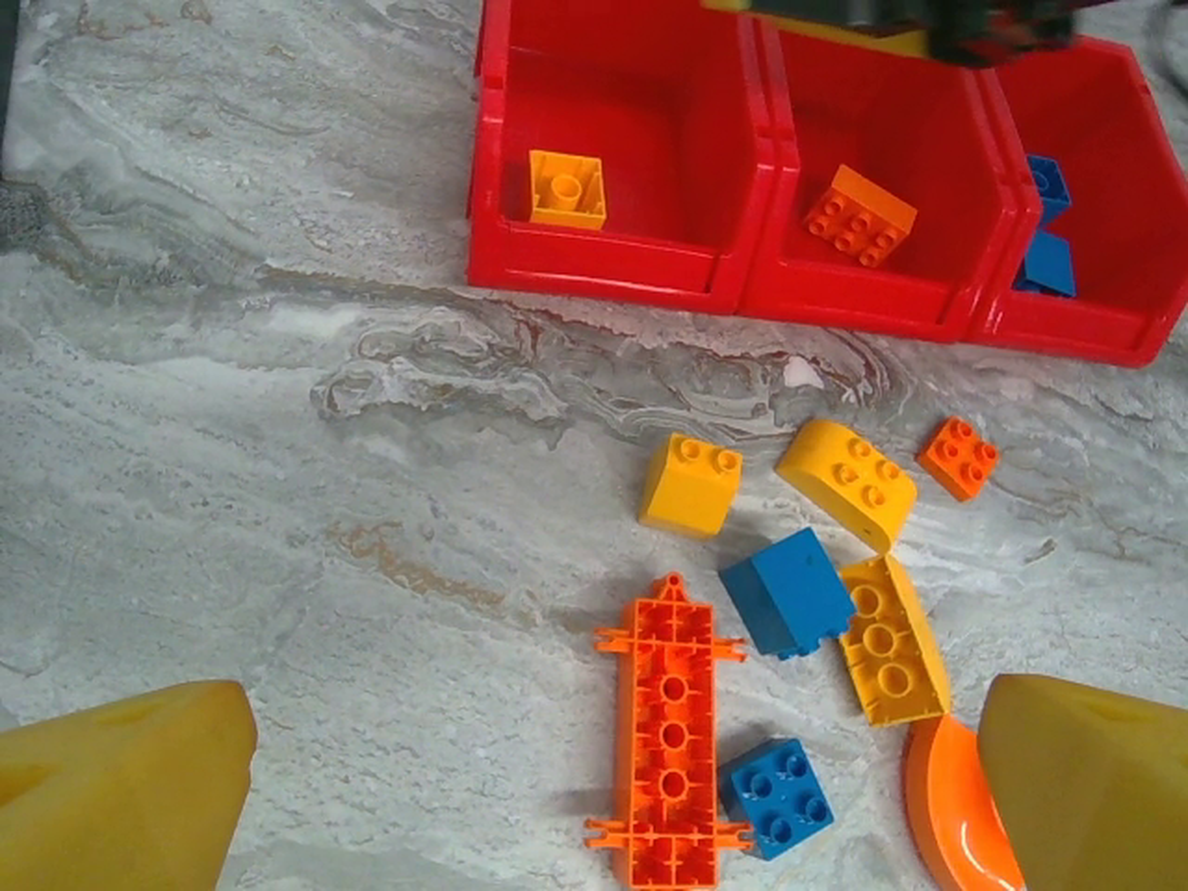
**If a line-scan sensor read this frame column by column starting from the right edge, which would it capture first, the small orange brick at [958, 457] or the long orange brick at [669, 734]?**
the small orange brick

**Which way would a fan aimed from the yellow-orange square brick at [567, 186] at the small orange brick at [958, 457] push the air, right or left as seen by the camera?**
right

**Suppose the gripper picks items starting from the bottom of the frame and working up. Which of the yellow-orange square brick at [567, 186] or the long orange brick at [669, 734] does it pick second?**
the yellow-orange square brick

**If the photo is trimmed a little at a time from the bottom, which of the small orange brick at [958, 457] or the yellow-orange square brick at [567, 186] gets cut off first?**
the small orange brick

